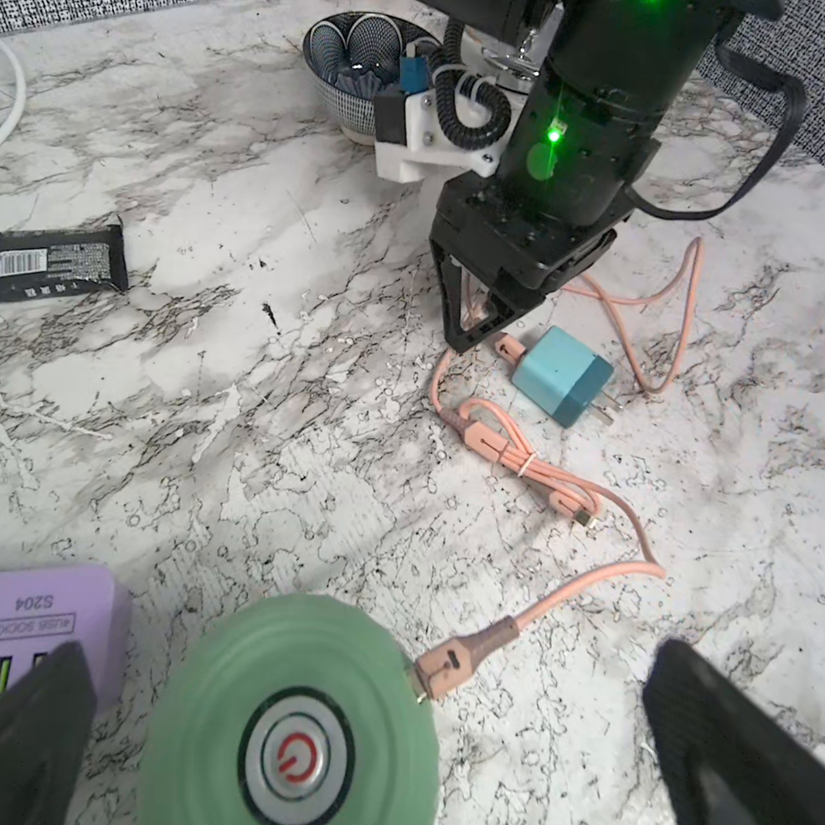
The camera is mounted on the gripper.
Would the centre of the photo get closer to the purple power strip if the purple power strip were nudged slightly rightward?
yes
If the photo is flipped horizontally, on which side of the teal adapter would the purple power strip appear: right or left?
right
